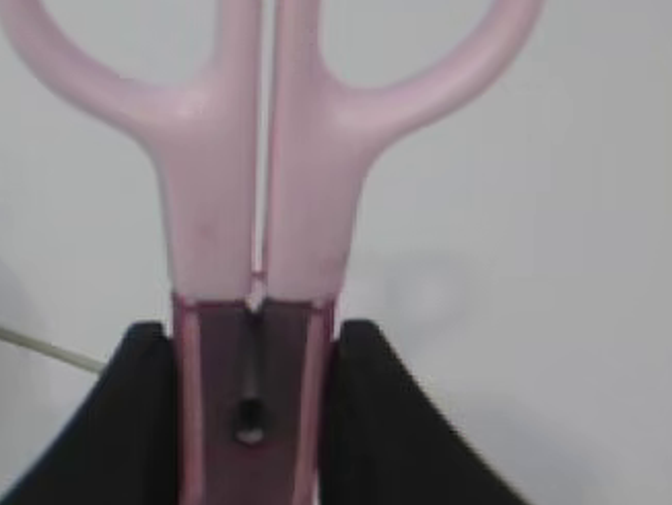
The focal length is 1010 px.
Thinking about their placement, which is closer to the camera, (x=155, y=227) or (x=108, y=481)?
(x=108, y=481)

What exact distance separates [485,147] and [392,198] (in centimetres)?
5.0

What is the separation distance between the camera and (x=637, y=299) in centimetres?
36.7

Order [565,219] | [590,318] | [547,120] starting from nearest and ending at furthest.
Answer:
[590,318] → [565,219] → [547,120]

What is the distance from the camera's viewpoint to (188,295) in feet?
0.345

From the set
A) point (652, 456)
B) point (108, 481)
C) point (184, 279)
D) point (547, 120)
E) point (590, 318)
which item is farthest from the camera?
point (547, 120)

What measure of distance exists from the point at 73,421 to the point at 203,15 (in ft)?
1.406

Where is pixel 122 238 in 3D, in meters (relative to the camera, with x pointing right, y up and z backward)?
(-0.084, 0.005, -0.393)

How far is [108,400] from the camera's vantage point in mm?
97

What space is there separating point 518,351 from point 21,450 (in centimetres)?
16.7

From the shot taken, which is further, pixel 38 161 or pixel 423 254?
pixel 38 161

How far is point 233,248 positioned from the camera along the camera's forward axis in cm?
10.3

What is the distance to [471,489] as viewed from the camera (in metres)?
0.085

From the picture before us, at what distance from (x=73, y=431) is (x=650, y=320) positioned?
299 millimetres

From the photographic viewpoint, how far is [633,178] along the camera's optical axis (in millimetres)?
411

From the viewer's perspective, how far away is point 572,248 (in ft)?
1.263

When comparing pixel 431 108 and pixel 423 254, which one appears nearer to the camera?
pixel 431 108

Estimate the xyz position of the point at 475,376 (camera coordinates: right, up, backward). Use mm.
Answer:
(45, -40, -346)

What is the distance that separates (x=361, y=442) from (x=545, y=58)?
401mm

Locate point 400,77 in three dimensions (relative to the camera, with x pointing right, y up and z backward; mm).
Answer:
(30, 80, -462)

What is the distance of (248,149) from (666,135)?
36.2 centimetres

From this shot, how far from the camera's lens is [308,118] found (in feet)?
0.321

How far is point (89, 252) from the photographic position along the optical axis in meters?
0.389
